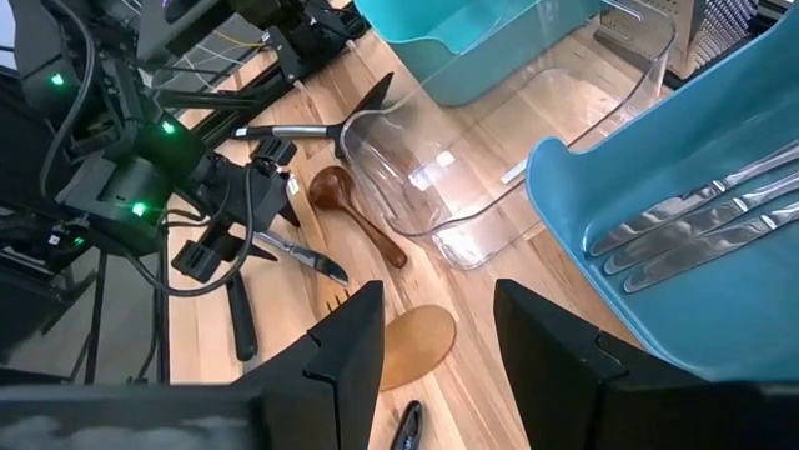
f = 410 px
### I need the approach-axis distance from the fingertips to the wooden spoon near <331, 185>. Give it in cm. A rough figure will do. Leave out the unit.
40

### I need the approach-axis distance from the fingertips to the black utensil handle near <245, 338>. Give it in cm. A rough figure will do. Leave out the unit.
28

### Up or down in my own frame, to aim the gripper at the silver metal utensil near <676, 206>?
down

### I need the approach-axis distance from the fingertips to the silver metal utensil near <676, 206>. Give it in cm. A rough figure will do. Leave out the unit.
21

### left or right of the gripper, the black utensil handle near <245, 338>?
left

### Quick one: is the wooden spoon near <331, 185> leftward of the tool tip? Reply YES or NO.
YES

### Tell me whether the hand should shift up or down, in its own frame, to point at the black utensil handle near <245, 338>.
down

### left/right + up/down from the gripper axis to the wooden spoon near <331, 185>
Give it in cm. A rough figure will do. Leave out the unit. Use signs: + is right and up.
(-11, -8)

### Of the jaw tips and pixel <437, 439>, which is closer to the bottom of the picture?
pixel <437, 439>

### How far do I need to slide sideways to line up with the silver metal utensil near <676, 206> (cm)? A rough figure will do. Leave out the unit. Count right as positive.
+20

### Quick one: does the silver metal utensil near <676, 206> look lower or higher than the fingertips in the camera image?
higher

